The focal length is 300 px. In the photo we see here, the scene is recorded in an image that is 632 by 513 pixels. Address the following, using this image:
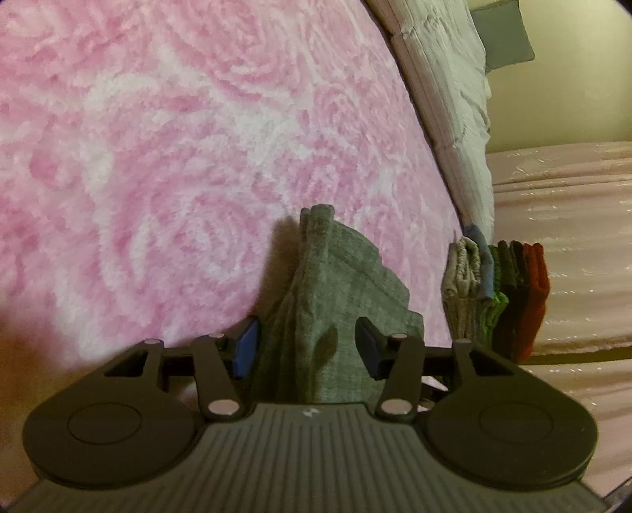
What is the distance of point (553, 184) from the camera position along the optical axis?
1269 mm

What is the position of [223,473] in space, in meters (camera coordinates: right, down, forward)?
(-0.016, 0.039, 0.042)

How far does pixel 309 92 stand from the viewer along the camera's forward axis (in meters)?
0.208

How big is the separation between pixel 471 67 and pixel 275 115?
110.8cm

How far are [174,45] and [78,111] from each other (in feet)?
0.209

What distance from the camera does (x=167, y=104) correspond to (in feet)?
0.362

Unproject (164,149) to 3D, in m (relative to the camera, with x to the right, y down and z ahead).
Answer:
(-0.063, -0.046, 0.111)

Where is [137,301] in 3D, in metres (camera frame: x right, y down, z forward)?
(-0.066, 0.017, 0.100)

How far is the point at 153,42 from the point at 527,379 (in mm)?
196

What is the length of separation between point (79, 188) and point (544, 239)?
5.779 ft

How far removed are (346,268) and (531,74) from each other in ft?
6.375

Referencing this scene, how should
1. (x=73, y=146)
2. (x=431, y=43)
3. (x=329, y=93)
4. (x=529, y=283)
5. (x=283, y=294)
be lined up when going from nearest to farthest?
(x=73, y=146)
(x=283, y=294)
(x=329, y=93)
(x=431, y=43)
(x=529, y=283)

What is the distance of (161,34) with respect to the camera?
101 mm

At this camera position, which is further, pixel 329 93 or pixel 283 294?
pixel 329 93

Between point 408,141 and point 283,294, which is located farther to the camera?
point 408,141

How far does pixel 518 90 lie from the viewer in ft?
4.173

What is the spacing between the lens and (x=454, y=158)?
63.0cm

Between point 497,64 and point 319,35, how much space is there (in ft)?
5.244

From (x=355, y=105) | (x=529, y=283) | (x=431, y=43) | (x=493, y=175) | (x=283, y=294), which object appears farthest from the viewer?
(x=493, y=175)

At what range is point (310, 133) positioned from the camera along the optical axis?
0.207 metres

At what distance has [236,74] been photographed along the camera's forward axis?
0.145 m

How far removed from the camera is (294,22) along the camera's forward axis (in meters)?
0.195
